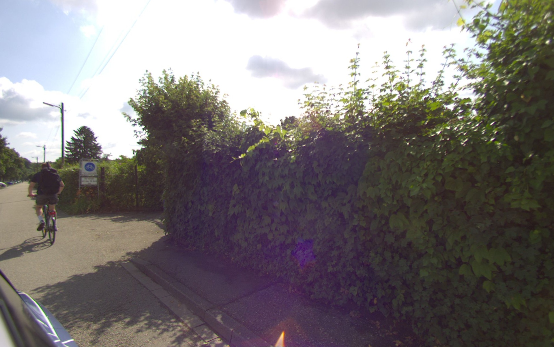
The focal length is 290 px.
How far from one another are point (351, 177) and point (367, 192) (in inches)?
8.8

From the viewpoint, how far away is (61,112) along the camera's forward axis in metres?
23.9

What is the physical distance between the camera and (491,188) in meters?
1.96

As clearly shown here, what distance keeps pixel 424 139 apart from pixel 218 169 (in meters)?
3.02

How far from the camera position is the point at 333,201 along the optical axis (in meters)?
3.08

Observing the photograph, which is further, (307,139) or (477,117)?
(307,139)

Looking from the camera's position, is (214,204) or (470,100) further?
(214,204)

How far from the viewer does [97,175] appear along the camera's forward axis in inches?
494

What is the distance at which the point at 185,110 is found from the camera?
18.1 feet

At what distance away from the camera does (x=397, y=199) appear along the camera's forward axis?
8.00 ft

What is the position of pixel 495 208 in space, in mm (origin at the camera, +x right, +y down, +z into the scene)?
(1430, 222, 1847)

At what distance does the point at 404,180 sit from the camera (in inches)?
93.3

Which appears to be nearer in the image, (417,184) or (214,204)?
(417,184)

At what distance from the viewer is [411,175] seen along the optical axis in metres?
2.31

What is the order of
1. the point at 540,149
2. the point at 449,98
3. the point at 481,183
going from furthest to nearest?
the point at 449,98 > the point at 481,183 > the point at 540,149

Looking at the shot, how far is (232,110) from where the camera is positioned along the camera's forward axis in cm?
468

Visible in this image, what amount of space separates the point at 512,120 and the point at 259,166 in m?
2.75

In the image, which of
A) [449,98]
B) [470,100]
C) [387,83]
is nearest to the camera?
[470,100]

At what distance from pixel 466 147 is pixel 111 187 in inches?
514

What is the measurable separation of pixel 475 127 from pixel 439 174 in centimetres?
38

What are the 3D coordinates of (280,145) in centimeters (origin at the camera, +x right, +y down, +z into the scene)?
(10, -34, 380)

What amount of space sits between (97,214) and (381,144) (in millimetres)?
11742

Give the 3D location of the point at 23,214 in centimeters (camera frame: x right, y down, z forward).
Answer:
(-1098, 178, 1268)
